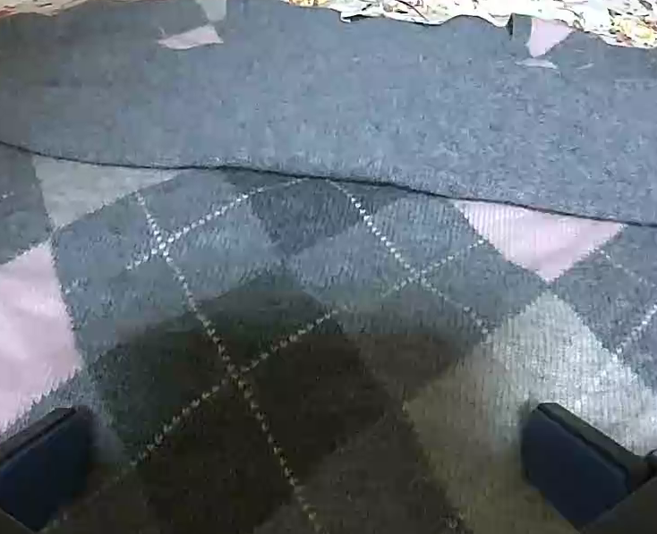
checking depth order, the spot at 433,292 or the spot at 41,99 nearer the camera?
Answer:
spot at 433,292
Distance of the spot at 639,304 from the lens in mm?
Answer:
162
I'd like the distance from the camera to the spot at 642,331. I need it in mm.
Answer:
154
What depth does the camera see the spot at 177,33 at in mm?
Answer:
311
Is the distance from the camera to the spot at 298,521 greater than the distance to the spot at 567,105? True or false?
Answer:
false
